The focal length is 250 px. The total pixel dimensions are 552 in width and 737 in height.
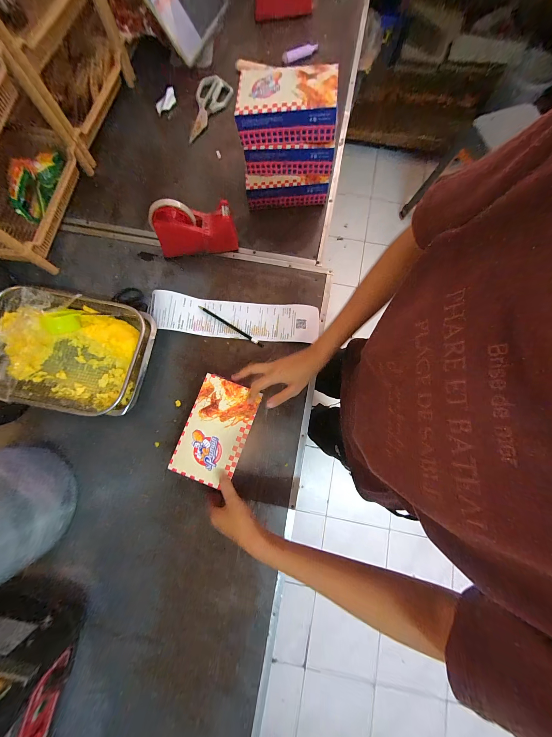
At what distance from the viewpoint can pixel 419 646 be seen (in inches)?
9.95

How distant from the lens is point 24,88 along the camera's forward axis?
17.95 inches

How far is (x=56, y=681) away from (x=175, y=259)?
730 millimetres

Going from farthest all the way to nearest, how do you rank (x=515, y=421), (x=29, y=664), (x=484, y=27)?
1. (x=484, y=27)
2. (x=29, y=664)
3. (x=515, y=421)

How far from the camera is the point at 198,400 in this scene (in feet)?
1.453

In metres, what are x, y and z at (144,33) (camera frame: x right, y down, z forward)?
(-0.340, -0.865, 0.649)

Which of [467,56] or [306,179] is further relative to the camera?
[467,56]

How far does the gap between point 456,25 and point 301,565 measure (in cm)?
243.8

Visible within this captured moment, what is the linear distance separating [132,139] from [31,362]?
0.634 metres

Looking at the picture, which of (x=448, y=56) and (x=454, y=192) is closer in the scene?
(x=454, y=192)

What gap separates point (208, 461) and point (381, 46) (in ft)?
6.764

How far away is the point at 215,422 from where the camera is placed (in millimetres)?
435

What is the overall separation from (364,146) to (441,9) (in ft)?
1.912

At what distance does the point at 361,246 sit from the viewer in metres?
1.442

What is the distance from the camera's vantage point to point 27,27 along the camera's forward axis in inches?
22.22

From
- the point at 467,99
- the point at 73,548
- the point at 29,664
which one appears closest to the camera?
the point at 29,664

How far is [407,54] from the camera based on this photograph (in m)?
1.359

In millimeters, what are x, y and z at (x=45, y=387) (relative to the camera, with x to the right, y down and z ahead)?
(-449, 37, 490)

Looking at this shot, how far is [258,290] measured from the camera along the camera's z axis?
0.537m

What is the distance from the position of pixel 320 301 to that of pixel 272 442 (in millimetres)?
303

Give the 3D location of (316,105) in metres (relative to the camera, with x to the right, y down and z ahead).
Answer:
(0.068, -0.438, 0.419)

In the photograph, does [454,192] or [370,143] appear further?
[370,143]

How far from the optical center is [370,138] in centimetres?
143.3
